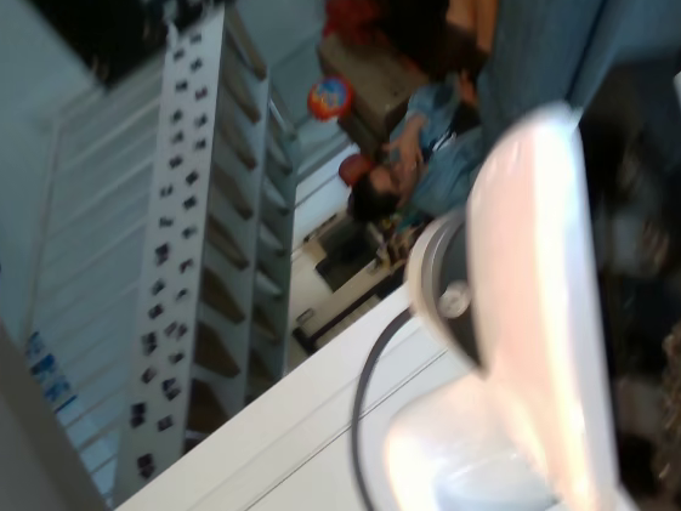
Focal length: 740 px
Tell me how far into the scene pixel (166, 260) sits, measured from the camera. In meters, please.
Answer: It's about 3.183 meters away.
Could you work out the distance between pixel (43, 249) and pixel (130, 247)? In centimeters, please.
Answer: Looks like 44.9 centimeters.
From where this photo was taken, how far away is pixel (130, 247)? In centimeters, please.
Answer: Pixel (130, 247) sits about 335.5 centimeters away.
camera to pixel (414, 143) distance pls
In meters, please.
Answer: 2.426 meters, roughly.
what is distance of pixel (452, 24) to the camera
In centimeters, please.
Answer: 203.6 centimeters, roughly.
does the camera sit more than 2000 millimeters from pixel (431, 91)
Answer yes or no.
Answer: yes
